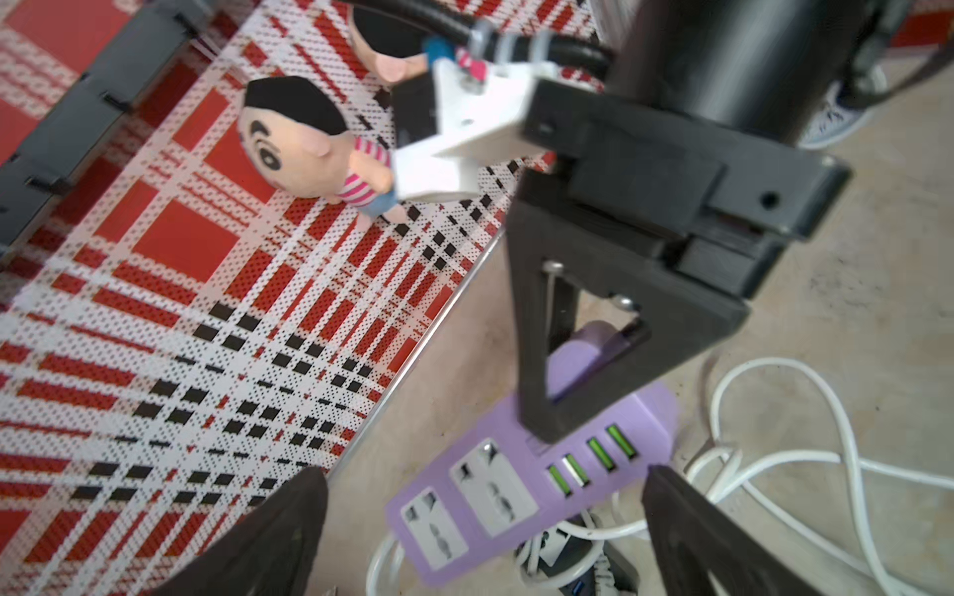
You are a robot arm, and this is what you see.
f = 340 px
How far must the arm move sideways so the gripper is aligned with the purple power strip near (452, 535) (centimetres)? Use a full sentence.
The side offset from the fingertips to the purple power strip near (452, 535) works out to 1.4 centimetres left.
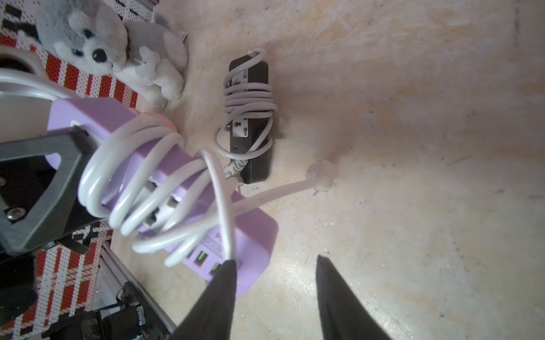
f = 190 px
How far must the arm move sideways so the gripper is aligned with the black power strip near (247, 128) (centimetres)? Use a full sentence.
The side offset from the fingertips to the black power strip near (247, 128) works out to 3.9 centimetres left.
